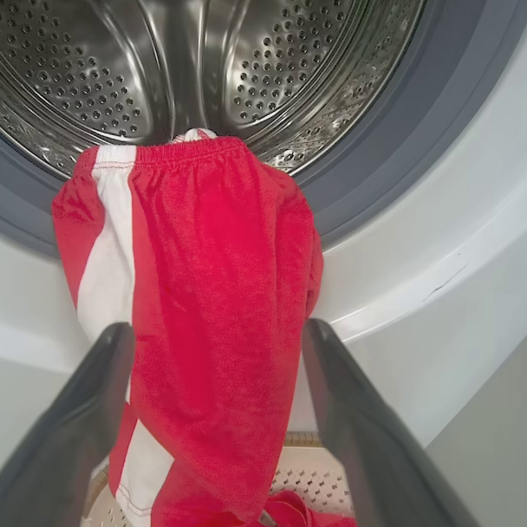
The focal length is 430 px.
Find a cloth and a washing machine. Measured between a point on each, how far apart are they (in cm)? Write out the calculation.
Cloth: at (187, 237), depth ≈ 23.8 cm
Washing machine: at (472, 96), depth ≈ 22.3 cm
Offset across the image ≈ 17.1 cm
Depth offset = 23.8 - 22.3 = 1.5 cm
Distance = √(offset across the image² + depth offset²) = √(17.1² + 1.5²) = 17.2 cm
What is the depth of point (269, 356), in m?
0.248
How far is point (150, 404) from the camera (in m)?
0.243
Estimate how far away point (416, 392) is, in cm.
37.2
